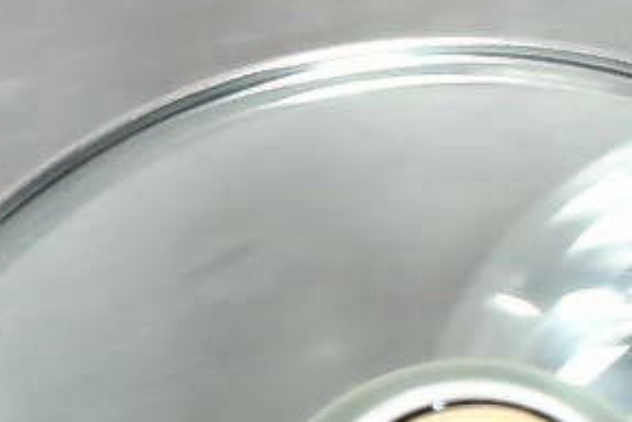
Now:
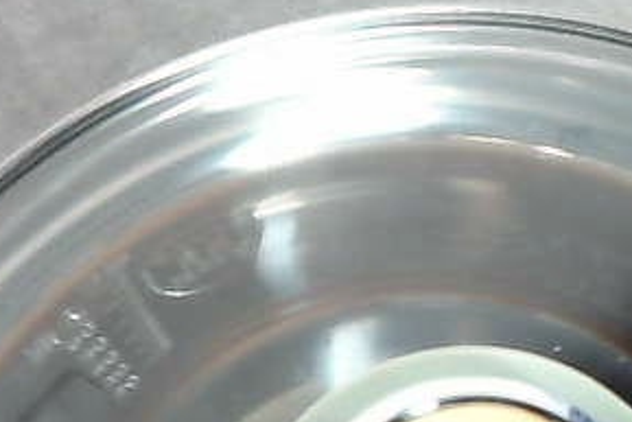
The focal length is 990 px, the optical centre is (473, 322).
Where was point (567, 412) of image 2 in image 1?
moved
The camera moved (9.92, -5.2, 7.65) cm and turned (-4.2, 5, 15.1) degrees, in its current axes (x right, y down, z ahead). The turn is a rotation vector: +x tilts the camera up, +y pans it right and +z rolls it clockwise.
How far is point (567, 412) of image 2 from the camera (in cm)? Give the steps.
Same point in image 1: it moved, so can't triangulate
Estimated depth ≈ 11.2 cm
